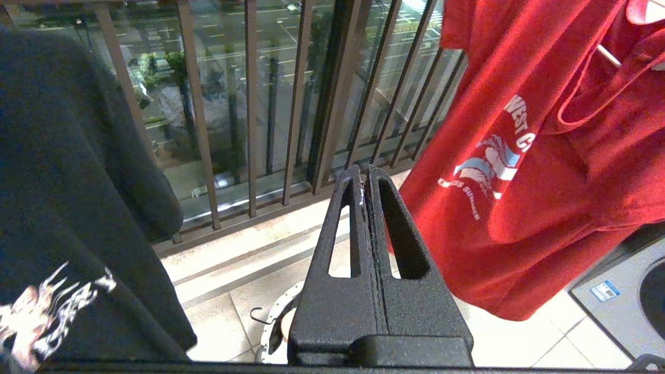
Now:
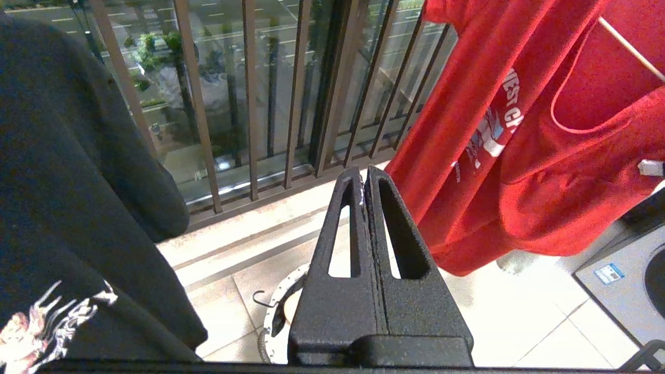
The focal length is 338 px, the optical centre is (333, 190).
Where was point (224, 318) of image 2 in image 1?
[220, 335]
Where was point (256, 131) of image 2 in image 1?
[256, 149]
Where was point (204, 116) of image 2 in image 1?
[206, 133]
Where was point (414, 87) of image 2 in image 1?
[410, 107]
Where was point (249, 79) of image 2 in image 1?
[249, 98]
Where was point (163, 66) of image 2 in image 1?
[165, 85]
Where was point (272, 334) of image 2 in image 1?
[269, 352]
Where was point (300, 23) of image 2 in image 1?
[300, 44]
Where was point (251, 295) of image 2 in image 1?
[248, 312]
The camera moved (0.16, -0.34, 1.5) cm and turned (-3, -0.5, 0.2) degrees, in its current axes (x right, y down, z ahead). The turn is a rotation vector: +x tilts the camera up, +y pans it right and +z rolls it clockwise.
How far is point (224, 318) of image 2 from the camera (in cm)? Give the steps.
Match in image 1: (220, 335)
Lens distortion: small
With the camera's turn undone = (220, 335) rotated by (3, 0.5, -0.2) degrees = (226, 314)
Parallax in y = 314 - 318 = -4 px, too small to triangulate
Depth ~ 113.9 cm
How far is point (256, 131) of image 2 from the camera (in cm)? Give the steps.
Match in image 1: (256, 149)
Lens distortion: small
With the camera's turn undone = (256, 149) rotated by (3, 0.5, -0.2) degrees = (258, 131)
Parallax in x = 258 - 256 = 2 px, too small to triangulate
Depth ~ 95.9 cm
